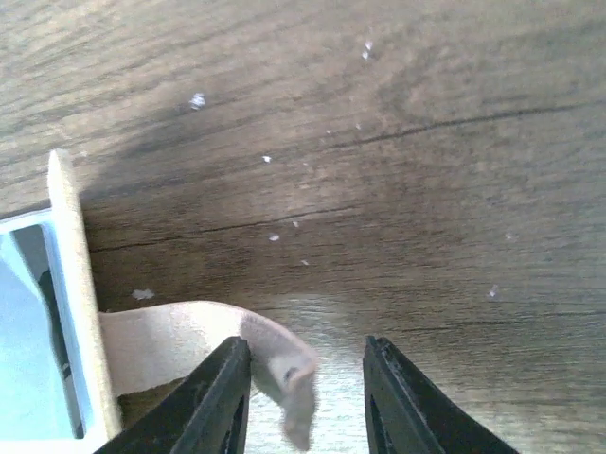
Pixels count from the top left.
Query: For this image, determine the depth of the spot at (581,44).
Result: About 100 millimeters.
Query: How far into the scene is the spot at (223,101), counting from the camera?
Result: About 132 millimeters.
Query: Work out which of the spot at (297,106) and the spot at (126,423) is closer to the camera.
Result: The spot at (297,106).
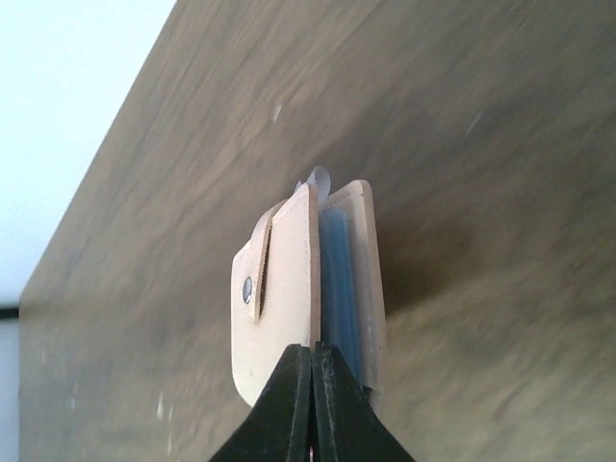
Query: For this image, determine the depth of the spot at (397,224).
Result: About 141 millimeters.
Query: How far into the scene is the spot at (211,256), counting from the camera?
Result: About 235 millimeters.
Query: Work out which of the spot at (35,438) and the spot at (181,320) is closer to the camera.
Result: The spot at (181,320).
